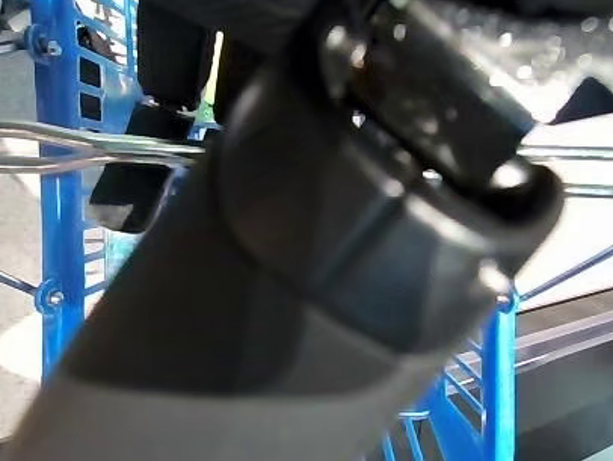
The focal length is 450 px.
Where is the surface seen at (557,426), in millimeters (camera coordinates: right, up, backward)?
(461, -360, -809)

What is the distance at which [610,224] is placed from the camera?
920 millimetres

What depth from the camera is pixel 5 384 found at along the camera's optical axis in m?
0.55

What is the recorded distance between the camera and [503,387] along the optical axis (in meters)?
0.25

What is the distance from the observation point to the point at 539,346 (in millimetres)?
755

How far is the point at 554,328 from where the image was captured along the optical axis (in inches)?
31.51

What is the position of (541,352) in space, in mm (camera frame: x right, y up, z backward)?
(395, -205, -741)

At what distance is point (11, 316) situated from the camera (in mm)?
533

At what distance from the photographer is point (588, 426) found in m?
0.86

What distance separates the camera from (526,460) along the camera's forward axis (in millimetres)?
800

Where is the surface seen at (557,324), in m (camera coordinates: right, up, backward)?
(0.473, -0.176, -0.824)

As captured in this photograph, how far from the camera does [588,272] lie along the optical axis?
0.94 metres
